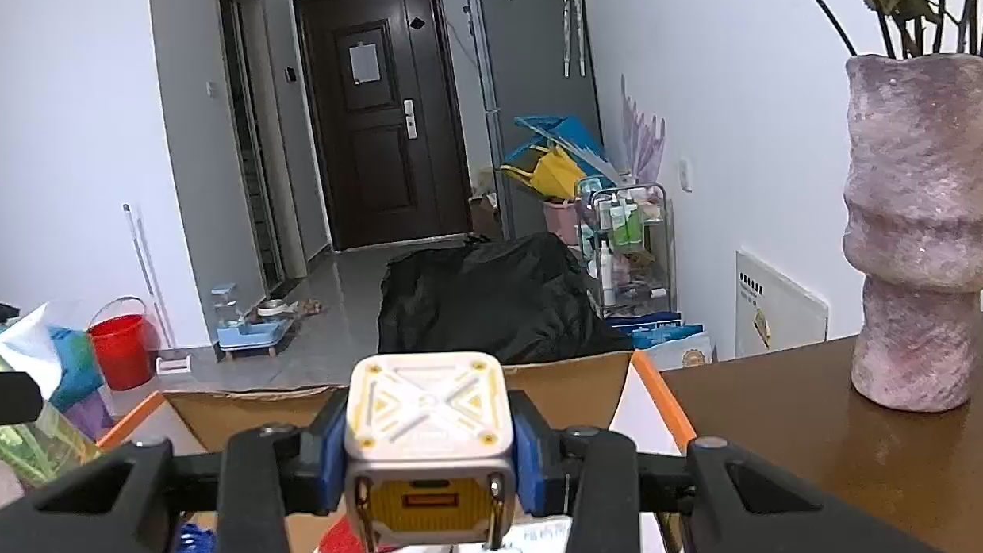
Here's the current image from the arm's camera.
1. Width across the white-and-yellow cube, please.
Approximately 3.2 cm
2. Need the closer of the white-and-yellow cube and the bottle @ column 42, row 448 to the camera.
The white-and-yellow cube
